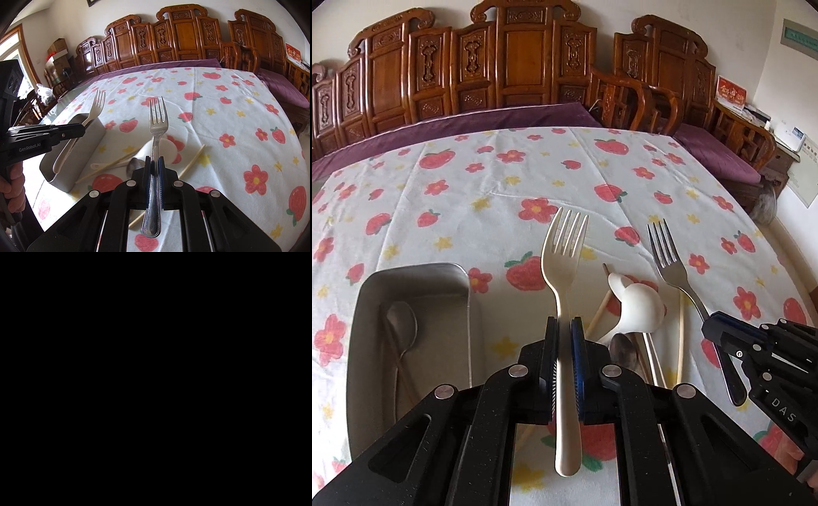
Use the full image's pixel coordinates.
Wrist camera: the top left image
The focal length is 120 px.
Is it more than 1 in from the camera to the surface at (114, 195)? Yes
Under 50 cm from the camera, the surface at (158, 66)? No
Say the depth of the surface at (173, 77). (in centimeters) It's about 45.4 cm away.
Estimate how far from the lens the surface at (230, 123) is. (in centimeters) Somewhere near 22.5 cm.
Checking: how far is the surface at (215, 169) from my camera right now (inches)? I'd say 6.7 in.
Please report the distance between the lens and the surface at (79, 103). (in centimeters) About 52.6 cm.
